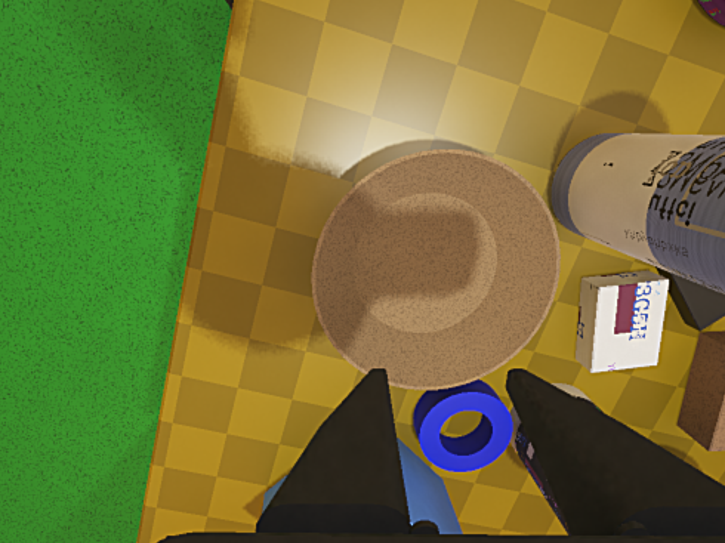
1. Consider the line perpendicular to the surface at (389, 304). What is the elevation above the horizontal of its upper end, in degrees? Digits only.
90
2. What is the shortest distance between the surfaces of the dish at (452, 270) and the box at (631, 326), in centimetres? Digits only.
3.0
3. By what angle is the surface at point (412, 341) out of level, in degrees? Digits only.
48
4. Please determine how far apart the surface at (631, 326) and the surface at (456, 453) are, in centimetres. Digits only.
12.2
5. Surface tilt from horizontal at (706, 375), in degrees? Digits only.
90
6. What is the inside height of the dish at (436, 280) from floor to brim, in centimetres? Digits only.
2.6
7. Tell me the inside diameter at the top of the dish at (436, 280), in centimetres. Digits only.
12.2
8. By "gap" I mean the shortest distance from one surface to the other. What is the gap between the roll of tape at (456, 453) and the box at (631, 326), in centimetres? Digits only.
5.1
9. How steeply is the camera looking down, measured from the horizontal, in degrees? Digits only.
73
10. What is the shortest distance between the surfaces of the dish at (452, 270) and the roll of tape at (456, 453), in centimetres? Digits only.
1.5
